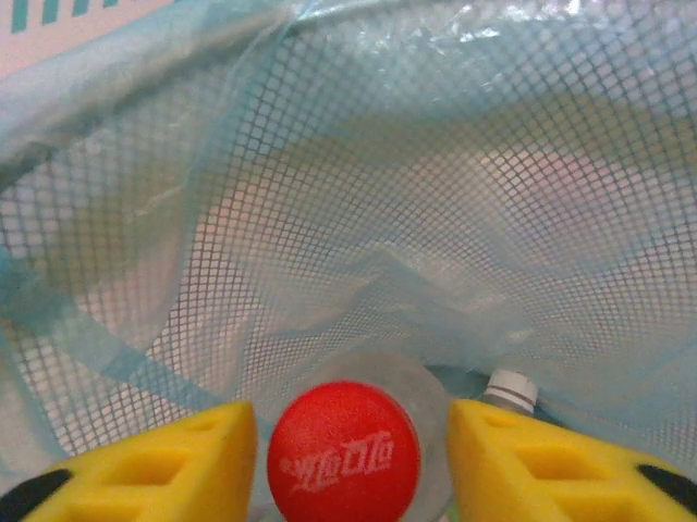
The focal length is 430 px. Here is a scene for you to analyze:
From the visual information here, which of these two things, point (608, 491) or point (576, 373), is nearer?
point (608, 491)

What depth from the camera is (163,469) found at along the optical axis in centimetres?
7.2

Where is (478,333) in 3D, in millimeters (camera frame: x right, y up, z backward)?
(73, -38, -232)

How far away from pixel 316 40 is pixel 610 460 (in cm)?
9.6

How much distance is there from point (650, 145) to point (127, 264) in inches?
5.35

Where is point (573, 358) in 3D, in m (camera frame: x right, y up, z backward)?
(0.114, -0.048, -0.211)

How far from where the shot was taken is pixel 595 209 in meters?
0.133

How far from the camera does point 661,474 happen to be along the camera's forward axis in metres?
0.060

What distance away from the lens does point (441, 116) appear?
11.7 centimetres

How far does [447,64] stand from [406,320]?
0.490 ft

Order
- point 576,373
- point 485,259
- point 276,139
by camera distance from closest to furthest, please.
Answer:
point 276,139
point 485,259
point 576,373

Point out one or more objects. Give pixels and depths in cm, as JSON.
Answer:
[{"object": "white cap", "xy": [509, 389], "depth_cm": 26.9}, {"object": "red cap", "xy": [344, 454], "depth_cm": 7.9}]

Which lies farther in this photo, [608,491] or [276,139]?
[276,139]

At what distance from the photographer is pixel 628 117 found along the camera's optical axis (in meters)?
0.106

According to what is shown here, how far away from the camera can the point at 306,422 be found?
3.25 inches

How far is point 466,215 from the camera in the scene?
0.506 ft

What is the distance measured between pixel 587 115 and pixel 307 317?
12.7cm

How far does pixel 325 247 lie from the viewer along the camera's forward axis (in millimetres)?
160
